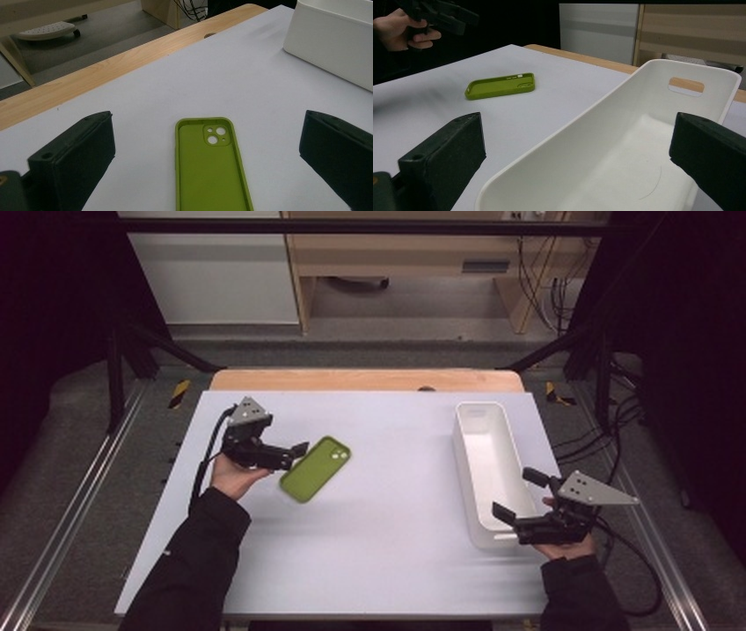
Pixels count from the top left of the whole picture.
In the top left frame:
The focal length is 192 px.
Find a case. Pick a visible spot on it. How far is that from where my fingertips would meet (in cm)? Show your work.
Where the fingertips would meet: at (203, 117), depth ≈ 11.4 cm
Case: at (212, 171), depth ≈ 21.8 cm
Ahead = object depth - fingertip depth = 21.8 - 11.4 = 10.4 cm
Right of the fingertips ≈ 2.1 cm
Down from the fingertips ≈ 6.8 cm
Total distance = √(ahead² + right² + down²) = √(10.4² + 2.1² + 6.8²) = 12.6 cm
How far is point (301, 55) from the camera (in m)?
0.358
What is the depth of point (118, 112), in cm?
28.1
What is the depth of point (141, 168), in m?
0.224
